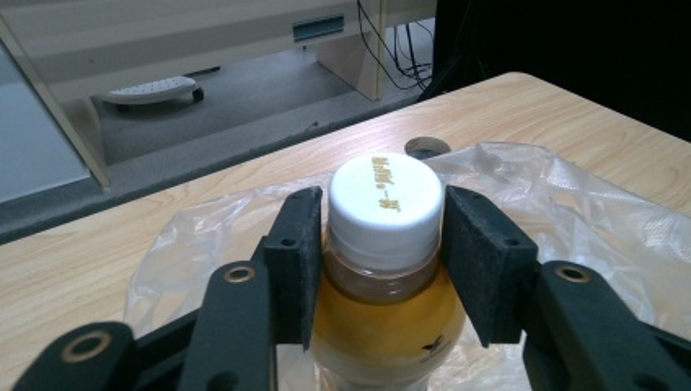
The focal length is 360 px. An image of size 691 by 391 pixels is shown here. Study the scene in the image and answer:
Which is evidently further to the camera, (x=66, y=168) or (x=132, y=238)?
(x=66, y=168)

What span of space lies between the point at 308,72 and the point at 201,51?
0.81 m

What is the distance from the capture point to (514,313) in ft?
0.24

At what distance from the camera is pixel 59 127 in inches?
43.17

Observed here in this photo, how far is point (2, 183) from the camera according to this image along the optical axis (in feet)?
3.65

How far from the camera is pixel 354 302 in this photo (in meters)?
0.09

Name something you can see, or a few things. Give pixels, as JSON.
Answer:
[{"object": "clear plastic bag", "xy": [572, 202]}]

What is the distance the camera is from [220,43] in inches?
48.12

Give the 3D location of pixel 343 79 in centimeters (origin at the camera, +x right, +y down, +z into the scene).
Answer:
(-1.6, -61.3, 185.6)

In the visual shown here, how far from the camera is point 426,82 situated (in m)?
1.77

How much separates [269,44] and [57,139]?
0.76m

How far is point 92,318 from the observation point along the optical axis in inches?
9.61

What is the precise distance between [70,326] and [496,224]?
0.29 m

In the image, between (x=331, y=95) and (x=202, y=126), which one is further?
(x=331, y=95)

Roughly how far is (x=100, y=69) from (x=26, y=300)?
108.2 centimetres

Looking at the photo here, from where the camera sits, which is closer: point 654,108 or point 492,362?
point 492,362

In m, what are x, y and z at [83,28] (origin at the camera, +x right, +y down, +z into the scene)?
(-0.748, -0.477, 1.001)

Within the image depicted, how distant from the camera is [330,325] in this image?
9.2 cm
